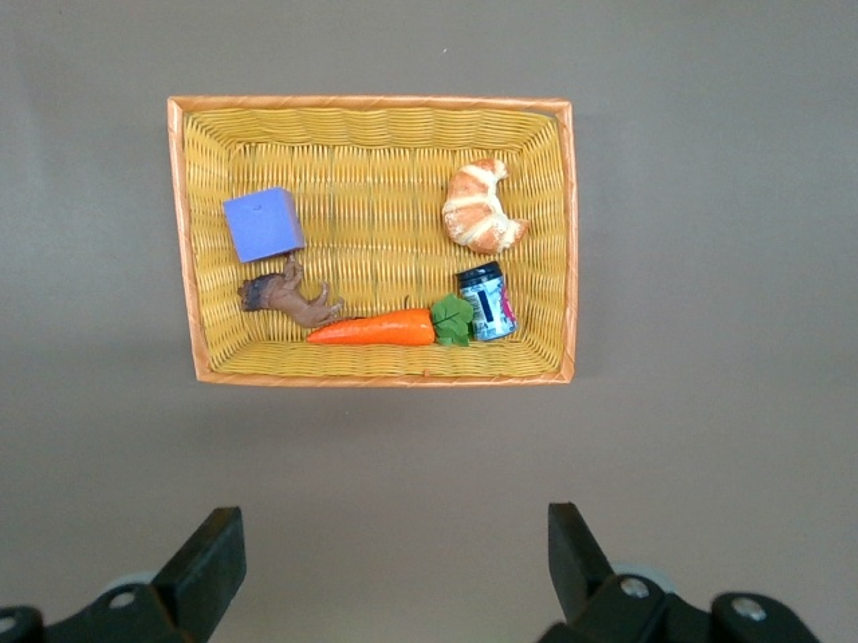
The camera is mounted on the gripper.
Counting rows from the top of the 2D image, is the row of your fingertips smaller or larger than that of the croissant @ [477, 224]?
larger

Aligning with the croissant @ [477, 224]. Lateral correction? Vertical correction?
right by 6.1 centimetres, up by 11.8 centimetres

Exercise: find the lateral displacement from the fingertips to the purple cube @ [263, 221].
left by 15.0 centimetres

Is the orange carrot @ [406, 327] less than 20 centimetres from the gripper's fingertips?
no

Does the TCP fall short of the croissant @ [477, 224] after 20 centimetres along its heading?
yes

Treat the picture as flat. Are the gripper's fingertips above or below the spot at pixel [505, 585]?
above

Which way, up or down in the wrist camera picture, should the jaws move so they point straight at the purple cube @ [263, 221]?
up

